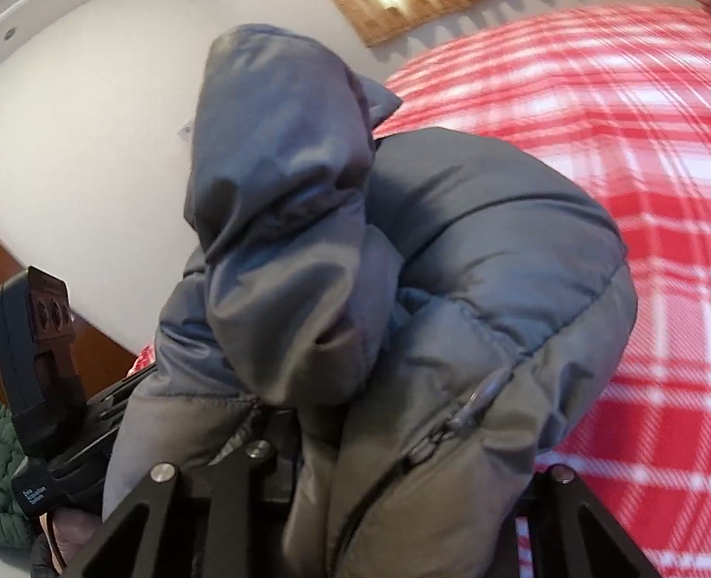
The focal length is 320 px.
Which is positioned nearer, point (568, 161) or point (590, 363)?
point (590, 363)

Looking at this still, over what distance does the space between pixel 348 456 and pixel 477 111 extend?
0.485 metres

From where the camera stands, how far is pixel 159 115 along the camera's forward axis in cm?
160.0

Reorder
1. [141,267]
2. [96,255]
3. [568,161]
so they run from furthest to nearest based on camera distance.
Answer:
1. [141,267]
2. [96,255]
3. [568,161]

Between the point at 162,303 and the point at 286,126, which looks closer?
the point at 286,126

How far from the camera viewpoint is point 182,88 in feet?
5.551

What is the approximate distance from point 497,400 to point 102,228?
2024 millimetres

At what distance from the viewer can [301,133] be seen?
6.6 cm

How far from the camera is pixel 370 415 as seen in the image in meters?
0.069

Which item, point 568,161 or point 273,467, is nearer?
point 273,467

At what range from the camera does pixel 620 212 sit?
16.8 cm

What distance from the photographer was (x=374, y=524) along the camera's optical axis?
53 mm

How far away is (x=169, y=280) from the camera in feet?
5.637

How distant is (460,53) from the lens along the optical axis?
2.364 ft

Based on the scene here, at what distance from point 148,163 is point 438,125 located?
1896 millimetres

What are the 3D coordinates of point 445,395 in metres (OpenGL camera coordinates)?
(0.020, -0.023, -0.065)

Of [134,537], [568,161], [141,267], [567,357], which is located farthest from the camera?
[141,267]

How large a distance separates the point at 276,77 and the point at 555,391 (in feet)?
0.330

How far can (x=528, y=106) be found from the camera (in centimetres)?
32.9

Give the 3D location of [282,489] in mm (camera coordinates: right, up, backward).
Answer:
(-18, -47, -64)

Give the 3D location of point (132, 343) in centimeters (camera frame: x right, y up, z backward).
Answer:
(-130.0, -29.7, -152.3)

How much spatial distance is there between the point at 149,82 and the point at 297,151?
95.92 inches
